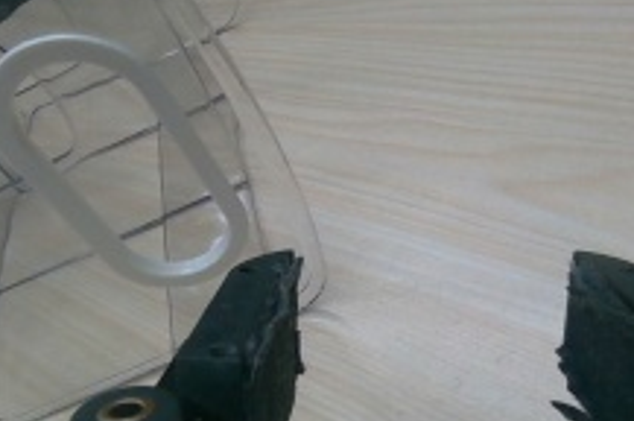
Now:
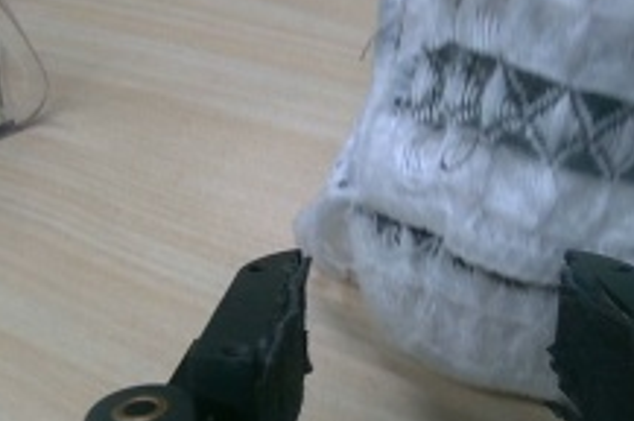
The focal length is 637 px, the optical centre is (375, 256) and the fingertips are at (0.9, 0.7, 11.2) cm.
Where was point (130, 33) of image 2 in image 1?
[384, 224]
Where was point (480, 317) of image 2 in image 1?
out of view
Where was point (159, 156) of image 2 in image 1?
[434, 358]
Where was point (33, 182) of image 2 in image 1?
[315, 375]
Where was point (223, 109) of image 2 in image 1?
[493, 314]
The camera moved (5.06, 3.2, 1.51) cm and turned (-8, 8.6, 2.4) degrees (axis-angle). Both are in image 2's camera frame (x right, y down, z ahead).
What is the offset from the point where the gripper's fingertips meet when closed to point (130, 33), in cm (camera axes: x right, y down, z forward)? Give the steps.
Match in image 1: (384, 224)
Lens distortion: small
With the camera's turn undone = (384, 224) rotated by (8, -8.6, -2.4) degrees = (284, 134)
Parallax in x = 284 − 130 = 154 px
Pixels from centre = 284 − 375 = -91 px
Depth = (focal length × move right − pixels from centre × move ahead) ÷ parallax = (637 × 5.06 − (-91) × 1.51) ÷ 154 = (3223.22 − (-137.41)) ÷ 154 = 3360.63 ÷ 154 = 21.8 cm
Right of the camera = (x − centre x) × depth ÷ focal length = (130 − 375) × 21.8 ÷ 637 = -8.4 cm
Down from the camera = (y − centre y) × depth ÷ focal length = (33 − 256) × 21.8 ÷ 637 = -7.6 cm
From the fingertips = (right, down, depth) − fingertips = (-8.4, -7.6, 21.8) − (0.9, 0.7, 11.2) = (-9.3, -8.3, 10.6) cm
Would closing now pinch that exact spot? no
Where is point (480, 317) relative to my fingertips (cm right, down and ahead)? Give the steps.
Match in image 1: out of view, so can't triangulate
Estimated depth ≈ 10.0 cm
Right of the camera = (x − centre x) × depth ÷ focal length = (480 − 375) × 10.0 ÷ 637 = 1.6 cm
Down from the camera = (y − centre y) × depth ÷ focal length = (317 − 256) × 10.0 ÷ 637 = 1.0 cm
From the fingertips = (right, down, depth) − fingertips = (1.6, 1.0, 10.0) − (0.9, 0.7, 11.2) = (0.7, 0.3, -1.2) cm
Would closing now pinch that exact spot? yes
